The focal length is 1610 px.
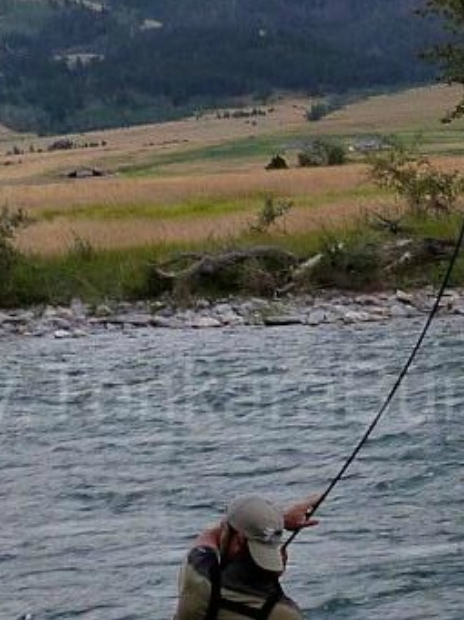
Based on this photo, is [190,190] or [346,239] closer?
[346,239]

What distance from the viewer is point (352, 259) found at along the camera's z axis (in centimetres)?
3360

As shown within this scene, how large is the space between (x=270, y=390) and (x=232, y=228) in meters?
17.9

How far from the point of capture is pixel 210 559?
821 centimetres

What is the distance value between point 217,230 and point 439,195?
553 cm

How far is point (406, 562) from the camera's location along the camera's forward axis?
13.5 metres

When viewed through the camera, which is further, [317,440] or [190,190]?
[190,190]

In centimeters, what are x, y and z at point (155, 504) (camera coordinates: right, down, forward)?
(-76, 194, 1614)

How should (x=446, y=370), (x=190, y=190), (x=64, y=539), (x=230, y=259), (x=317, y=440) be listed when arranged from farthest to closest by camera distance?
(x=190, y=190)
(x=230, y=259)
(x=446, y=370)
(x=317, y=440)
(x=64, y=539)

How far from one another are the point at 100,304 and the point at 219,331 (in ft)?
13.0

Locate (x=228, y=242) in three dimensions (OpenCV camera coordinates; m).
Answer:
(-0.08, -1.51, 36.17)

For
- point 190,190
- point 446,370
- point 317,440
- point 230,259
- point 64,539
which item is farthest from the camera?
point 190,190

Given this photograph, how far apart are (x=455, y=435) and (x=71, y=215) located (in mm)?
34246

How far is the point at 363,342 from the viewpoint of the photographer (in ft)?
90.0

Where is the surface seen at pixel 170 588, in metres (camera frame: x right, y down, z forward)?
(-0.50, 2.26, 13.16)

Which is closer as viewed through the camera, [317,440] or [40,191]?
[317,440]

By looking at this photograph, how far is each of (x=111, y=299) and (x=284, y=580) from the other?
67.9ft

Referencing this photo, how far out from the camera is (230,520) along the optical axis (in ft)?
26.8

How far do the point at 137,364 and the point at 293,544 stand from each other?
1209 cm

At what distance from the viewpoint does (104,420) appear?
2101 centimetres

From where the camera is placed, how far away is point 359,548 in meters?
14.0

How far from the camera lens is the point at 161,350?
91.1 feet

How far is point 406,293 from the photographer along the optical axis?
32350 mm
